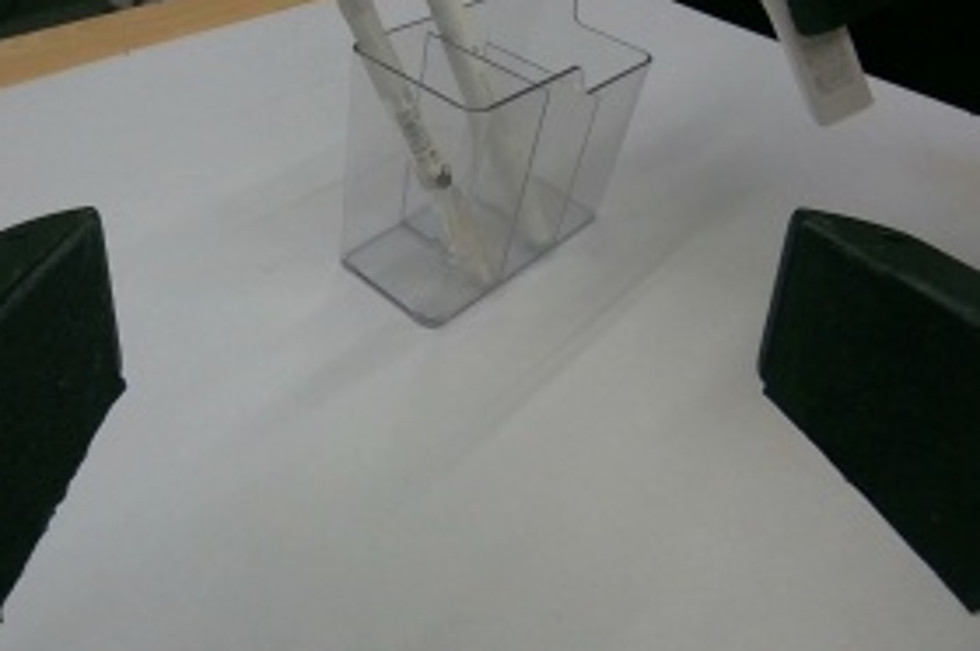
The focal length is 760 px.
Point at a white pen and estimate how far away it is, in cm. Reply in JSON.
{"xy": [355, 5], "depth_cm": 26.3}
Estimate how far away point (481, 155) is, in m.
0.26
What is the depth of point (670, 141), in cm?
44.8
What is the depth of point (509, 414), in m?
0.28
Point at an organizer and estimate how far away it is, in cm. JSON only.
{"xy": [526, 148], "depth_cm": 28.4}
